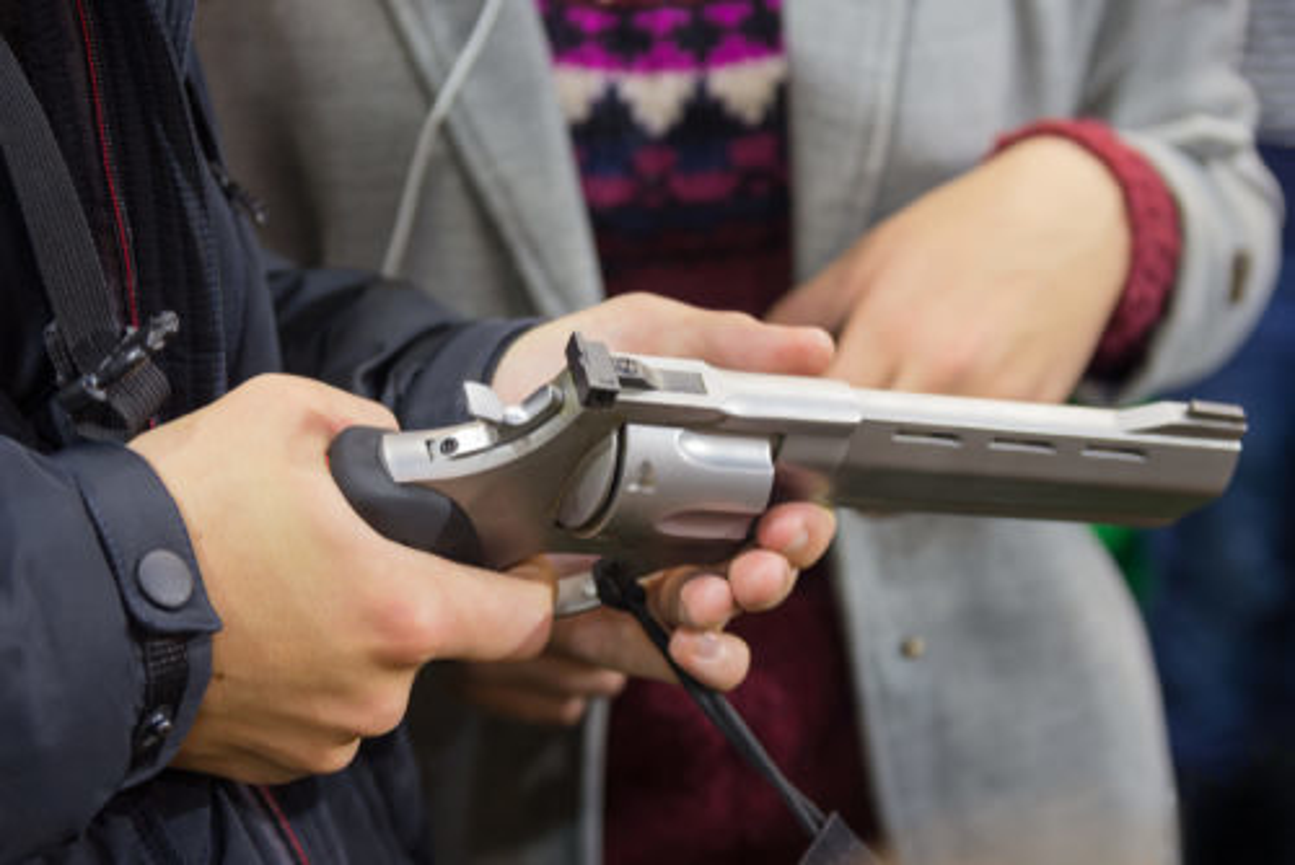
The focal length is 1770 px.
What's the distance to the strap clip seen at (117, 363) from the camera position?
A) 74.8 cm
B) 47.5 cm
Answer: B) 47.5 cm
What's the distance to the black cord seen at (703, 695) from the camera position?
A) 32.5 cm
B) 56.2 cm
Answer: B) 56.2 cm
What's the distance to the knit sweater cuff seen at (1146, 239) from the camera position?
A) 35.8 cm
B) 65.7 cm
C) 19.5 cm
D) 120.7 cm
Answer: B) 65.7 cm
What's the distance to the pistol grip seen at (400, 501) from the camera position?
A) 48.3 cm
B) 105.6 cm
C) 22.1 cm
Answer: A) 48.3 cm
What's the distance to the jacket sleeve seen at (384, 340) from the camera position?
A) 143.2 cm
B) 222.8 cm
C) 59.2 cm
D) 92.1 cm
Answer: C) 59.2 cm
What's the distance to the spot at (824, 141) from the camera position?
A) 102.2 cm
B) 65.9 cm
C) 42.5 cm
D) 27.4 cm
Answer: B) 65.9 cm
